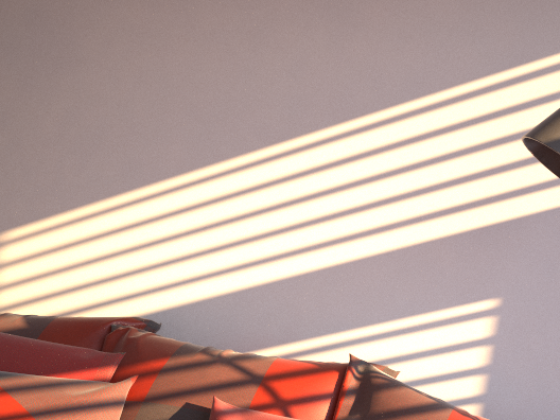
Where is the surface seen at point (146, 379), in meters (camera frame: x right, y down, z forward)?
(-0.32, 0.40, 2.20)

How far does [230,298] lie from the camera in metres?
2.54

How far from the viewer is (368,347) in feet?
7.74

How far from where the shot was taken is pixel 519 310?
2.22 metres

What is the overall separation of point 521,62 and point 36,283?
1.51 metres

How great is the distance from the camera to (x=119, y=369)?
2.28 meters

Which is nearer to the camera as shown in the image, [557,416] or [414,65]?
[557,416]

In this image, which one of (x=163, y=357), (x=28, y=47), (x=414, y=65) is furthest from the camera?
(x=28, y=47)

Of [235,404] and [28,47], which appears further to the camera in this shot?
[28,47]

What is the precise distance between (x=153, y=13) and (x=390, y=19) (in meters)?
0.72

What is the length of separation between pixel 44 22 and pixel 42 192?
1.70 ft

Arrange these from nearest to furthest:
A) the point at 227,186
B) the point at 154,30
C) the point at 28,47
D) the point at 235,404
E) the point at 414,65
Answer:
1. the point at 235,404
2. the point at 414,65
3. the point at 227,186
4. the point at 154,30
5. the point at 28,47

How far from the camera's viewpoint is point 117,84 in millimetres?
2794

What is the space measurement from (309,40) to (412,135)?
0.39 meters

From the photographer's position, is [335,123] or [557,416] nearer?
[557,416]

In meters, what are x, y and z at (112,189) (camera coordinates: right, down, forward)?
(-0.49, -0.06, 2.75)

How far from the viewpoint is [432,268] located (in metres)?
2.32

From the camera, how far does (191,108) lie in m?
2.68

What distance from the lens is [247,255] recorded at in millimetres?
2539

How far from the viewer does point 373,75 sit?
2.47 m

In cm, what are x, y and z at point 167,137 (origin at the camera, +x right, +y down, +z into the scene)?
(-32, -20, 270)

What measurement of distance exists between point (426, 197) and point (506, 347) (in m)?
0.42

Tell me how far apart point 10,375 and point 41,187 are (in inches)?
35.7
